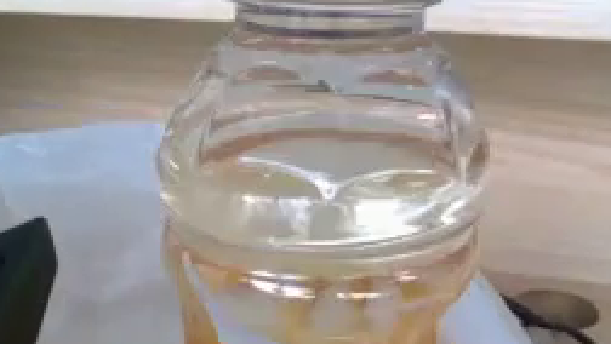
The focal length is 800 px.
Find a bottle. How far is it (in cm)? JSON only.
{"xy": [318, 180], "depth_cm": 13.6}
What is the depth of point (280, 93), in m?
0.14
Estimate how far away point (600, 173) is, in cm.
45.8
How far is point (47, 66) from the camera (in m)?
0.52
